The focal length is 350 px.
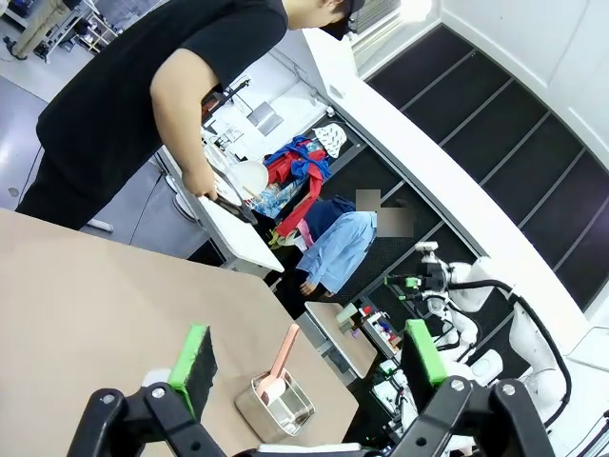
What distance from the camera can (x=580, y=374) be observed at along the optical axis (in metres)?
2.482

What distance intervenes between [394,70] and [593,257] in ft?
12.254

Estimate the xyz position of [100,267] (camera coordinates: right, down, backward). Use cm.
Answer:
(-34.1, 5.5, -51.3)

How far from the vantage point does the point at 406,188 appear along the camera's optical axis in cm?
438.9

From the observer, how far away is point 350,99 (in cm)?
457.5

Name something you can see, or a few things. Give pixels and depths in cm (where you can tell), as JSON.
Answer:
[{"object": "tin", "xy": [277, 408]}, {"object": "table", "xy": [96, 305], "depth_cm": 44.2}]

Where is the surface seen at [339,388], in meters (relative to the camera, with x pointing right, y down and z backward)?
(0.118, 0.507, -1.055)

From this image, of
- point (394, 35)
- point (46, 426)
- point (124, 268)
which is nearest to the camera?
point (46, 426)

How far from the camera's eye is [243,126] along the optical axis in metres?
4.889

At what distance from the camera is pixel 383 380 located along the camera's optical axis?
2038 mm

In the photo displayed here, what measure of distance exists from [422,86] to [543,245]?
2.663 m

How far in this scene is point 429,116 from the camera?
13.846 feet

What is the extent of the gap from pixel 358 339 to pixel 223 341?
2053mm

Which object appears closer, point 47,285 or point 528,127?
point 47,285

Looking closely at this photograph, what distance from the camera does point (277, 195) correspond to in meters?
2.492

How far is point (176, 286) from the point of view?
0.699 m

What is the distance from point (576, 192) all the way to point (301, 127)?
3909 mm

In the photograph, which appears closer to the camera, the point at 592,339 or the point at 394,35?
the point at 592,339
